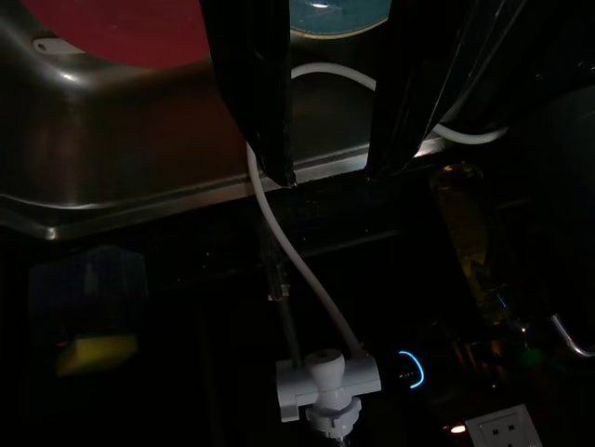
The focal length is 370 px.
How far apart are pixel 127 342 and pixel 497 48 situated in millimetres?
527

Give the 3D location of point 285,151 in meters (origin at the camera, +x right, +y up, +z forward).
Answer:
(-0.003, 0.020, 0.091)

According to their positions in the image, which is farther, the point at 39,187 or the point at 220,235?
the point at 220,235

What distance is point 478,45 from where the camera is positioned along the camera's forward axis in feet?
0.21

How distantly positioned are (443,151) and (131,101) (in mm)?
408

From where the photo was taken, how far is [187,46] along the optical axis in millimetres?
446

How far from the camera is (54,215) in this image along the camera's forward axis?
1.409ft

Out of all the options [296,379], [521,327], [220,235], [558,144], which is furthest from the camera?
[220,235]

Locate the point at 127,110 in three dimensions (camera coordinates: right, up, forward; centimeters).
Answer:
(-22.0, 15.9, 47.4)

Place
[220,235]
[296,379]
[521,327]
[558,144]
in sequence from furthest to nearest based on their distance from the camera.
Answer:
[220,235]
[521,327]
[558,144]
[296,379]

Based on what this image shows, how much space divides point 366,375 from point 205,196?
283 mm

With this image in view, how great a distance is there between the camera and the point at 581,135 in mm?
361

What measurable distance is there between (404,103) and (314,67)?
0.41 m

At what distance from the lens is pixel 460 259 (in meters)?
0.47

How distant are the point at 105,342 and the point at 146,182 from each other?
20.2cm

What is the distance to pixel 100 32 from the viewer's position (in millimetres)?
411

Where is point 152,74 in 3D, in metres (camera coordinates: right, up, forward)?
(-0.191, 0.209, 0.482)

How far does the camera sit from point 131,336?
476 millimetres

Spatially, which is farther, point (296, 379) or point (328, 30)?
point (328, 30)

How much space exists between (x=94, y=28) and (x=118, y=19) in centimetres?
2.8

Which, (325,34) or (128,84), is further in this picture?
(128,84)

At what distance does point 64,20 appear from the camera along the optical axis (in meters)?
0.39

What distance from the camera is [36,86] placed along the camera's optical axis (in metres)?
0.43
